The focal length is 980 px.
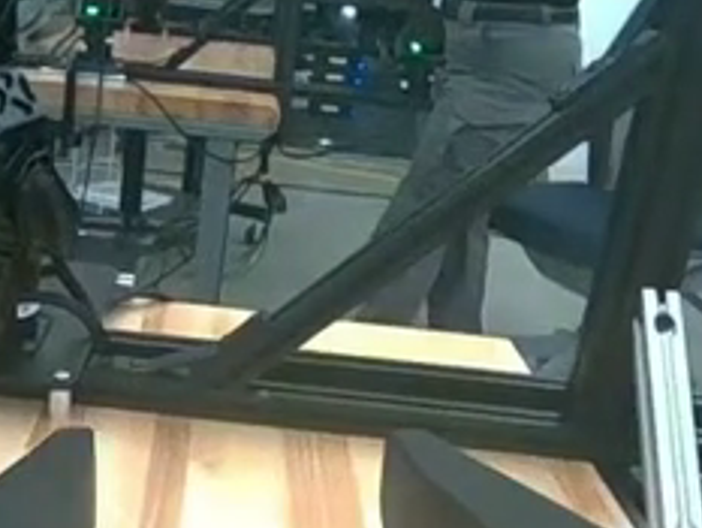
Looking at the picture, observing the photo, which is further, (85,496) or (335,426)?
(335,426)

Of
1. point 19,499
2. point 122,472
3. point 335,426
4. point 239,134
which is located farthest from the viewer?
point 239,134

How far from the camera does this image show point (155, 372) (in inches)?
22.16

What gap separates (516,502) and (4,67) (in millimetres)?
474

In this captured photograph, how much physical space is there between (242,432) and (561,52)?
1796 mm

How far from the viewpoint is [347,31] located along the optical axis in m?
2.454

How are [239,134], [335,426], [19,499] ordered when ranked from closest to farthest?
[19,499] → [335,426] → [239,134]

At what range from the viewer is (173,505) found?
47.1cm

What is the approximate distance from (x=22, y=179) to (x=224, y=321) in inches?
8.76

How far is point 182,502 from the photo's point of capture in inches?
18.74

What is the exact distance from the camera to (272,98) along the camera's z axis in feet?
5.901

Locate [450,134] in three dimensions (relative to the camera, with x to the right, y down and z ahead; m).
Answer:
(0.195, -0.271, 2.154)

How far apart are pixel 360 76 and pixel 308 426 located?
6.461 ft

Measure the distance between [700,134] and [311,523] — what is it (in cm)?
27.8

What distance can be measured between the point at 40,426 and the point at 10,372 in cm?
3.8

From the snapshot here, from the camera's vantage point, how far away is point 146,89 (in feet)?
5.786

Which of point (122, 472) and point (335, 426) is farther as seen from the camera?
point (335, 426)

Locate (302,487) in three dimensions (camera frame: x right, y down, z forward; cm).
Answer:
(-2.7, 11.7, 51.0)

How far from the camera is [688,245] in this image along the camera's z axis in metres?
0.561

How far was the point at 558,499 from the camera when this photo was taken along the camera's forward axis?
0.546 meters

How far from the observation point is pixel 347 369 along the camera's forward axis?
61.2 cm

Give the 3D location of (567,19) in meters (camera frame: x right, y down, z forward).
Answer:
(0.437, -0.509, 2.197)
